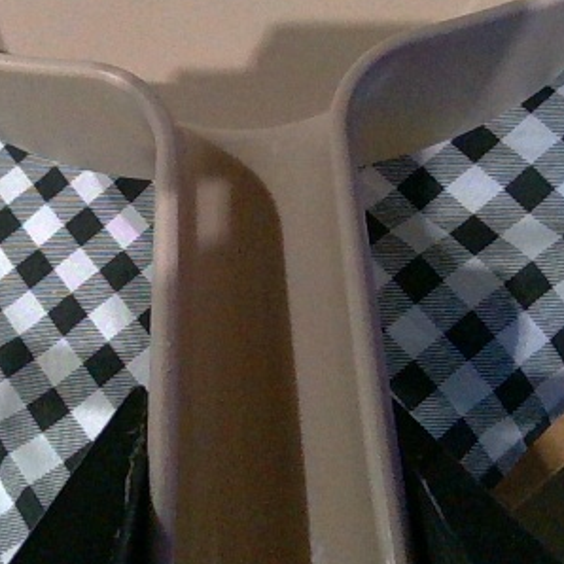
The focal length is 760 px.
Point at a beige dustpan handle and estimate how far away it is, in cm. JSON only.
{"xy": [279, 547], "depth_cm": 9.1}
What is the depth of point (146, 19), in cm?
18.6
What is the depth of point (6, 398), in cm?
21.7
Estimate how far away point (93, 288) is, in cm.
22.7
